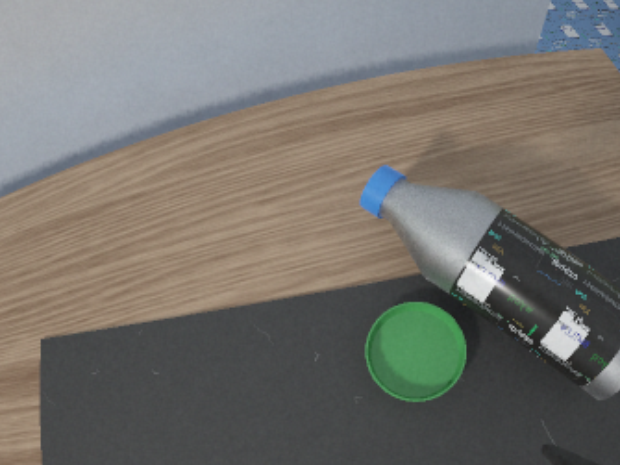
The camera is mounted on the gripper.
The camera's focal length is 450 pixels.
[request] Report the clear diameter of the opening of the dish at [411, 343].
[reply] Roughly 2.2 inches.
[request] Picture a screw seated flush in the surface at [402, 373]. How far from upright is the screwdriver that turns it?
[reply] Roughly 0°.
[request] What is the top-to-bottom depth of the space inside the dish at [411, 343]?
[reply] Roughly 0.3 inches.
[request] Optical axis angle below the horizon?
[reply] Roughly 62°.
